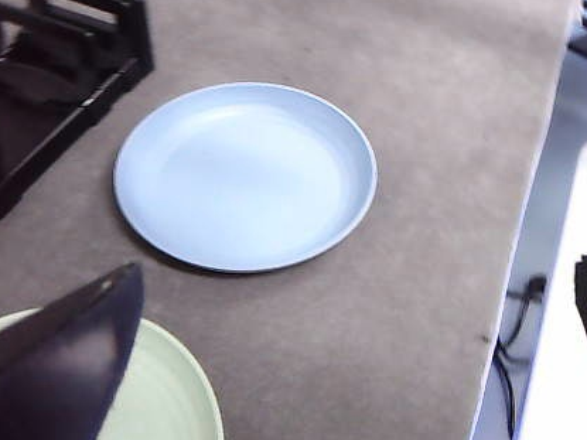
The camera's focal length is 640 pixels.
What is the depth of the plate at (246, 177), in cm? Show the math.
Real size ≈ 20.1 cm
Opposite edges: (115, 177), (375, 177)
Size in pixels = 375 − 115 = 260 px
Distance from the camera = focal length × real size / size in pixels = 640 × 20.1 / 260 = 49.5 cm
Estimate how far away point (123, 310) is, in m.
0.12
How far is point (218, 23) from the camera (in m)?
0.68
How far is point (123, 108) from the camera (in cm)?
57.1
